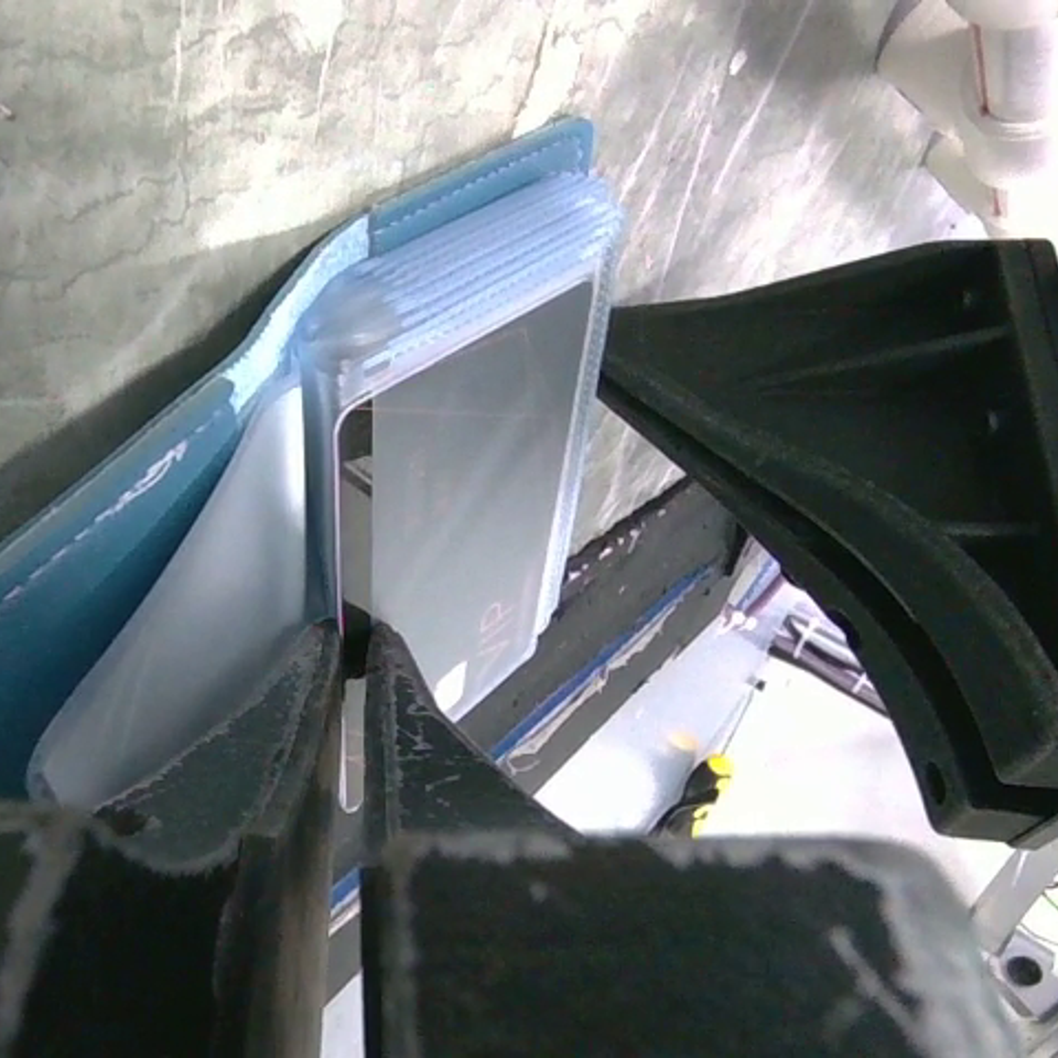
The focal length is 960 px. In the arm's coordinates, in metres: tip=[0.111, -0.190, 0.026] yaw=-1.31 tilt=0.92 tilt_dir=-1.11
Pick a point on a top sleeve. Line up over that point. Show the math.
Top sleeve: at (477, 463)
Going straight down, the gripper lands at: (261, 587)
Gap right in the picture ≈ 0.026 m
Gap up in the picture ≈ 0.022 m
Picture right, in the arm's axes = (cos(yaw), sin(yaw)) = (cos(-1.31), sin(-1.31)) = (0.258, -0.966)
Picture up, in the arm's axes = (-sin(yaw), cos(yaw)) = (0.966, 0.258)
Move = gap right × picture right + gap up × picture up = 0.026 × (0.258, -0.966) + 0.022 × (0.966, 0.258) = (0.028, -0.019) m
Goal = tip + move = (0.111, -0.190) + (0.028, -0.019) = (0.139, -0.209) m
Distance to move = √(0.028² + (-0.019)²) = 0.034 m
Lined up already (within 0.02 m)? 0.034 ≥ 0.02, so no
